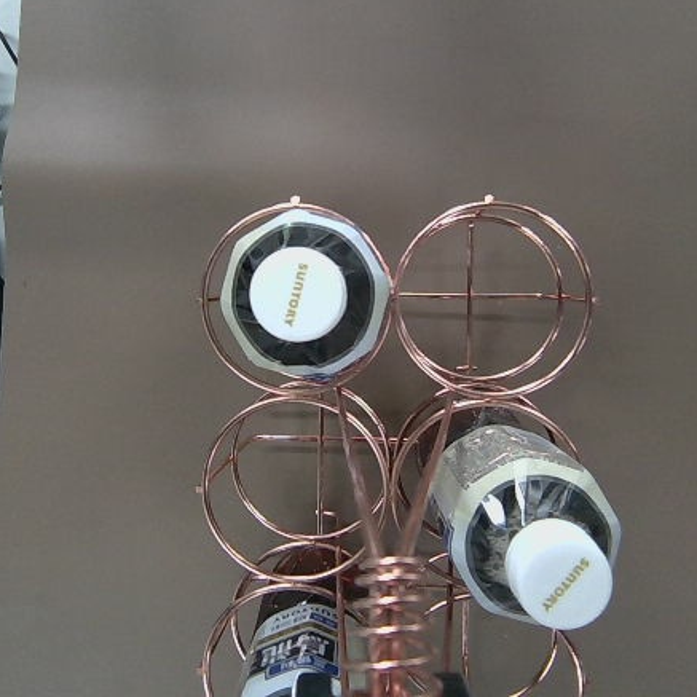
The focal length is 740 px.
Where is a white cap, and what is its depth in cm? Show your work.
Location: (557, 568)
Edge pixels: (522, 603), (595, 544)
Size in pixels = √((595 - 522)² + (603 - 544)²) = 94 px
Physical size ≈ 3.2 cm
Depth = focal length · physical size / size in pixels = 740 · 3.2 / 94 = 25.2 cm
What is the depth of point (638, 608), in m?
0.460
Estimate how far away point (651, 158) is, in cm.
45.2
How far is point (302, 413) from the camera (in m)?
0.467
